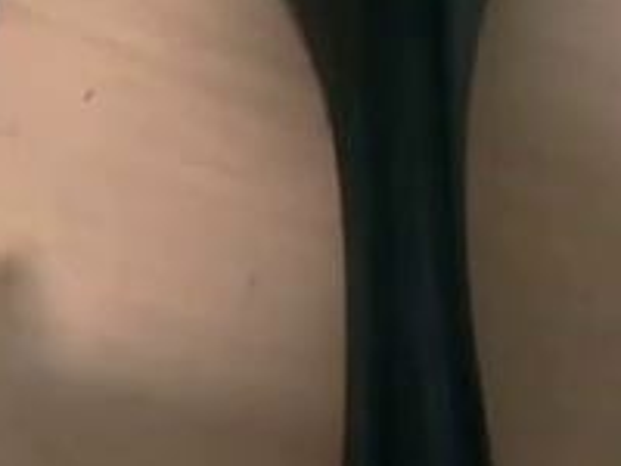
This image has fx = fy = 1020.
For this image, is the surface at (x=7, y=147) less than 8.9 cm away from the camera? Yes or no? No
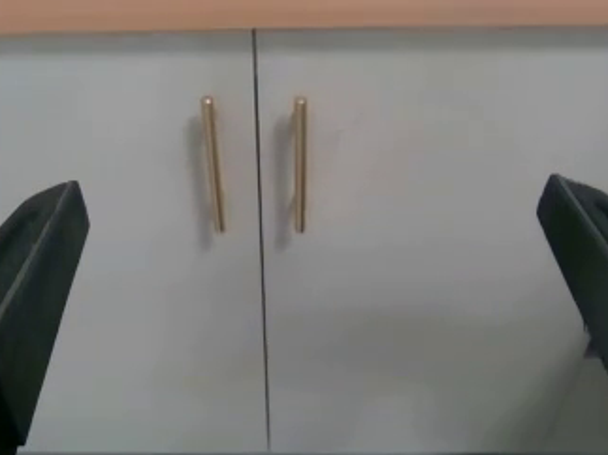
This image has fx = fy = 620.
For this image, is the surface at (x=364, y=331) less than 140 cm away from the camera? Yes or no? Yes
